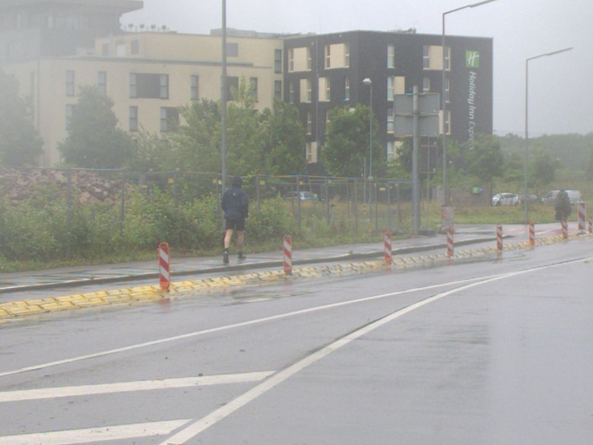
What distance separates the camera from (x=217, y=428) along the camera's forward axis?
44.5ft

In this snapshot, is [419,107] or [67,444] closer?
[67,444]

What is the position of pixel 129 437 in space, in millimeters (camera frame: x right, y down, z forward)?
(-1003, 1281, 12928)

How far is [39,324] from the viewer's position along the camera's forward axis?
82.0ft

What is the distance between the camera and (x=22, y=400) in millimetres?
14852

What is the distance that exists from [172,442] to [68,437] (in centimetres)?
62

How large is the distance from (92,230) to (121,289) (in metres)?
13.2

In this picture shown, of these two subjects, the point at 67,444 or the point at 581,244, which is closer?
the point at 67,444

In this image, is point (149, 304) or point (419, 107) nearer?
point (149, 304)

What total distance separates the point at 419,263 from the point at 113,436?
34.9 metres

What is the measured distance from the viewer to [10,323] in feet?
81.2

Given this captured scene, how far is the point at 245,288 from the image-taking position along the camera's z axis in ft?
115

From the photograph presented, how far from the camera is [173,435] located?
13.1m

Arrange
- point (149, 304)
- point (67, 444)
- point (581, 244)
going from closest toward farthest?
point (67, 444) < point (149, 304) < point (581, 244)

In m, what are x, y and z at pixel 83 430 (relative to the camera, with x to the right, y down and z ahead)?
(-1.31, 1.27, 13.23)

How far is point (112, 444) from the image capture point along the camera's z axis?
12646 millimetres

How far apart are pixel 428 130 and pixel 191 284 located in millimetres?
42585

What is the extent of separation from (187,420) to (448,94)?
60258 millimetres

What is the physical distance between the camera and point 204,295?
108 feet

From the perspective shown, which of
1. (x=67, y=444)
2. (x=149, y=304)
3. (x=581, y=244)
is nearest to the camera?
(x=67, y=444)

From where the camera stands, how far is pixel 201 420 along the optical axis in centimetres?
1384

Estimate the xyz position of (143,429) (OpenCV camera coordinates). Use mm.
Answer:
(-948, 1269, 13283)

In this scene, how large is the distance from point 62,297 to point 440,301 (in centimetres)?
509
